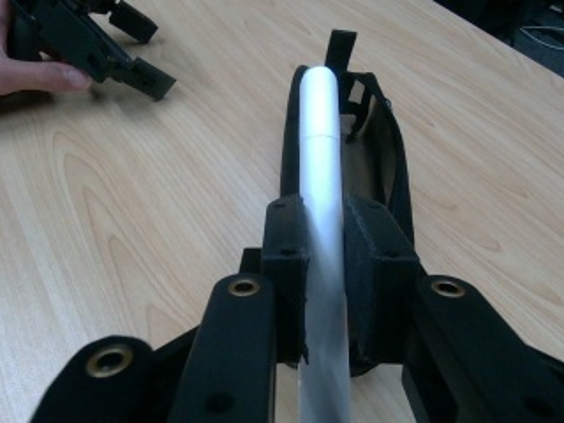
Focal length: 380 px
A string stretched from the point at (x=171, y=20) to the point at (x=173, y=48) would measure 5.7 centimetres.
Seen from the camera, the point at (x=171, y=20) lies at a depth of 42.3 centimetres.
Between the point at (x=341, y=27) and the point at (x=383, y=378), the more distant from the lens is the point at (x=341, y=27).
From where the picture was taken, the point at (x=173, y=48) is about 39.0 centimetres away.
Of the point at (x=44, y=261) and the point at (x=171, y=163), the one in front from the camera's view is the point at (x=44, y=261).
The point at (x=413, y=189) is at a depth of 30.4 centimetres.
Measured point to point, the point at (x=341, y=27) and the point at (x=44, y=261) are 38.4 centimetres apart.
